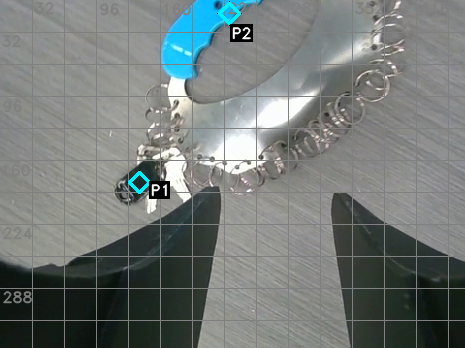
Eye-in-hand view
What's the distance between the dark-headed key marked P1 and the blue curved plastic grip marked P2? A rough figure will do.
Around 139 millimetres.

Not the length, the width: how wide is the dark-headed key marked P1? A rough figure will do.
Somewhere near 21 millimetres.

